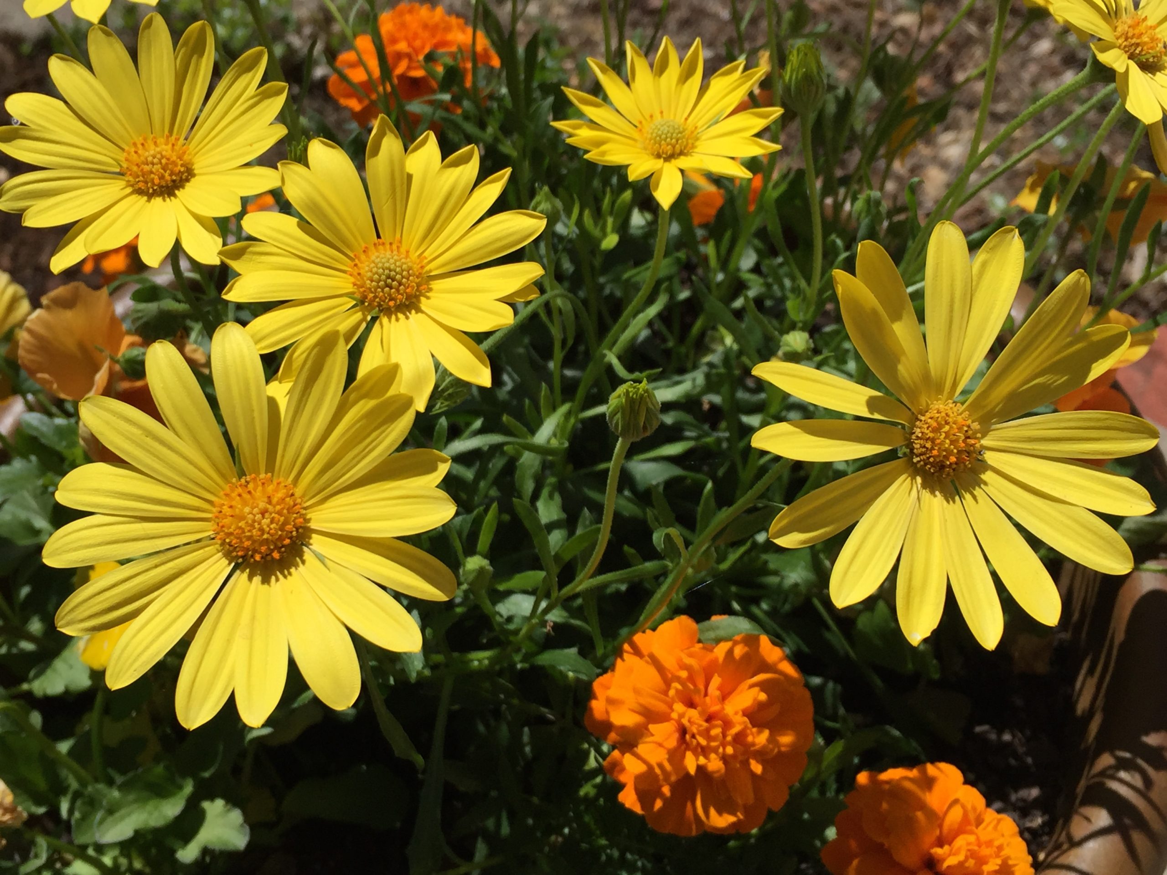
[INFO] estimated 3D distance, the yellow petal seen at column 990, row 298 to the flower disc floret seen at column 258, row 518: 12 centimetres
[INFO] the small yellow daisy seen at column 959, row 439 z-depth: 22 centimetres
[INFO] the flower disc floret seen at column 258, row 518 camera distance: 22 centimetres
